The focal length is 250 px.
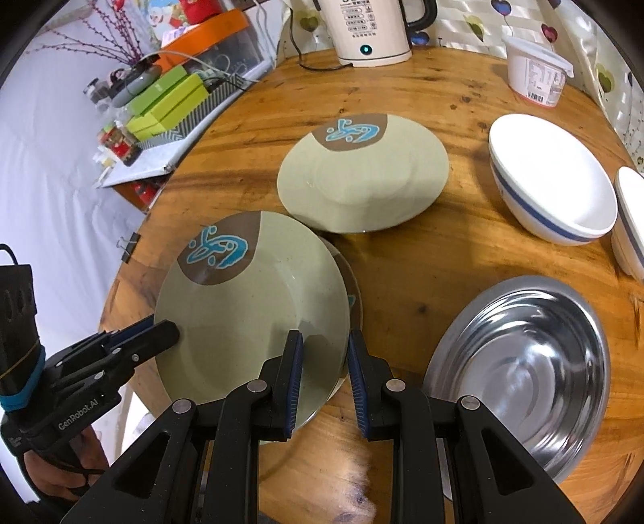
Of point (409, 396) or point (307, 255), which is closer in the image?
point (409, 396)

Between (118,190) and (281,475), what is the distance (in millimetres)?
1193

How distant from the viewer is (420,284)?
157mm

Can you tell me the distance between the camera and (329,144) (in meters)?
0.222

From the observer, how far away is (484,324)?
109 mm

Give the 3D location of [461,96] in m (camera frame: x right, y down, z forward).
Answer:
(0.183, -0.231, 0.223)

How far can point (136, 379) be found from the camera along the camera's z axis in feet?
0.671

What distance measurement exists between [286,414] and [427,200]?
0.157m

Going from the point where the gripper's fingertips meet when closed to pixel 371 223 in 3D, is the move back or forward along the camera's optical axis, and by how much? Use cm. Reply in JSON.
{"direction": "forward", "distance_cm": 3.8}

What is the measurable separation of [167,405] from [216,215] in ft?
0.678

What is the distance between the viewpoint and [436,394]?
0.098m

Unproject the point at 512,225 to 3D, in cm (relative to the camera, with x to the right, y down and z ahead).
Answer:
(14.9, -3.8, 14.9)

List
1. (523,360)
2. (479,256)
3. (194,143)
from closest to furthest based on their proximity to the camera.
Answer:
(523,360) < (479,256) < (194,143)

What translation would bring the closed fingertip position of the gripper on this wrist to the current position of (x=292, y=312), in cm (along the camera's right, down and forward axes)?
(-1.7, -1.5, 0.8)

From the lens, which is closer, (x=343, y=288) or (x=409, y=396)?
(x=409, y=396)

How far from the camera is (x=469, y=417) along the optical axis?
0.057 metres

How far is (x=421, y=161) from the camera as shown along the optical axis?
0.590 ft

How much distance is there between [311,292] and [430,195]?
0.362ft

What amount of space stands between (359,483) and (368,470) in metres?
0.011

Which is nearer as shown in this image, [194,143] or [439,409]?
[439,409]

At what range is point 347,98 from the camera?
0.278m

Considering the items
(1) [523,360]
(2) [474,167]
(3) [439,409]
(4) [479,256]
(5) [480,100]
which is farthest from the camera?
(5) [480,100]

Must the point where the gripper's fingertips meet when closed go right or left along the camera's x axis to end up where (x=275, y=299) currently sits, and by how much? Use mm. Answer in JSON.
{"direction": "left", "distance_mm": 28}

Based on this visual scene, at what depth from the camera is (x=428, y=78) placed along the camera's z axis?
0.258 meters

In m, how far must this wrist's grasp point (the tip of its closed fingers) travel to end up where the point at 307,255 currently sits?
0.049

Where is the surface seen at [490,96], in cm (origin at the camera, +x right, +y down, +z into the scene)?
(23.1, -24.3, 21.2)
